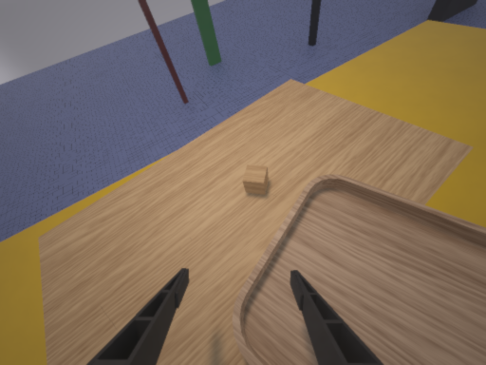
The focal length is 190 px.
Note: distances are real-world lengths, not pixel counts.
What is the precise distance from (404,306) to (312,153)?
198 mm

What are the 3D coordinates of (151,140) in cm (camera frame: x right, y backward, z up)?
(-72.1, -153.3, 33.3)

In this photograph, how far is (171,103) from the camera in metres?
1.811

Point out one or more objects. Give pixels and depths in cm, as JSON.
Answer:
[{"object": "block", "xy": [255, 179], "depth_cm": 24.7}, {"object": "tray", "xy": [369, 279], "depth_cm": 18.6}]

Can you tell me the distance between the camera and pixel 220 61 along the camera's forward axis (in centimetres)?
216.3

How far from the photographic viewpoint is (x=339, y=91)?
0.373m

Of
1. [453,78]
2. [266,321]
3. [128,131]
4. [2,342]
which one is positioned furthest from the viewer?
[128,131]

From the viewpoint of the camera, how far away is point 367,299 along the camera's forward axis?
17.7 cm

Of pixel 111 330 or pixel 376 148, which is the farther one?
pixel 376 148

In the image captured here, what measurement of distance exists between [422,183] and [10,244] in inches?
22.46

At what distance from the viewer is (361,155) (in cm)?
27.6

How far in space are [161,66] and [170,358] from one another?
288.4 centimetres

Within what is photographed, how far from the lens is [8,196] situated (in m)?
1.412

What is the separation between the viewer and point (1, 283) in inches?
9.92

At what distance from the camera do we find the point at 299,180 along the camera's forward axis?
0.268 m

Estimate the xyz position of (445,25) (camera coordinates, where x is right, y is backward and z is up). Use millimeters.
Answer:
(471, -452, 365)

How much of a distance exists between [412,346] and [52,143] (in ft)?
8.170

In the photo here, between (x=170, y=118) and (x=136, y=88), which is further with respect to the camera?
(x=136, y=88)
